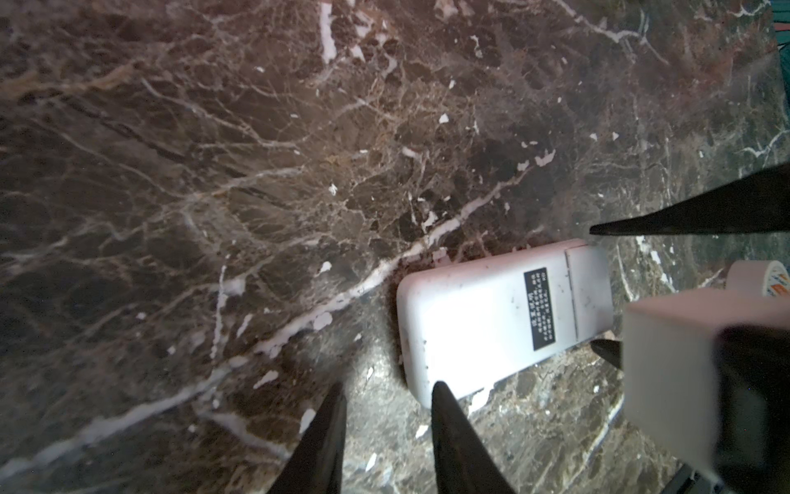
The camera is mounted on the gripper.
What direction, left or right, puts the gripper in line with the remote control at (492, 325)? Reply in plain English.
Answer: To reach the remote control at (492, 325), the hand has to go right.
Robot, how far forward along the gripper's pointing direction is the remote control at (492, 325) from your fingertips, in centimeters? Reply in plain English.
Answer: The approach depth from the fingertips to the remote control at (492, 325) is about 4cm.
